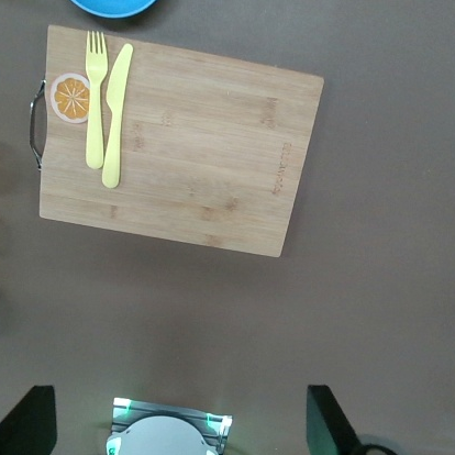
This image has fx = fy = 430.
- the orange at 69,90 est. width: 45 millimetres.
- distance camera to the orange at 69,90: 500 millimetres.
